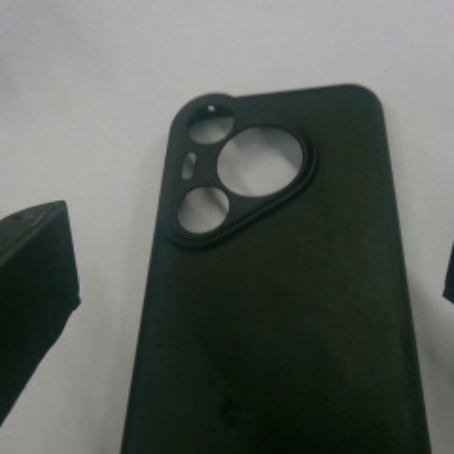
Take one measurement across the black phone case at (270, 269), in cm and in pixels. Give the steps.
Actual span: about 7.4 cm
Endpoints: (150, 269), (403, 269)
Span in the image = 403 - 150 = 253 px
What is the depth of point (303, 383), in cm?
10.4
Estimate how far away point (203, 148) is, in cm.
14.3
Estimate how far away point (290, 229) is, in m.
0.123
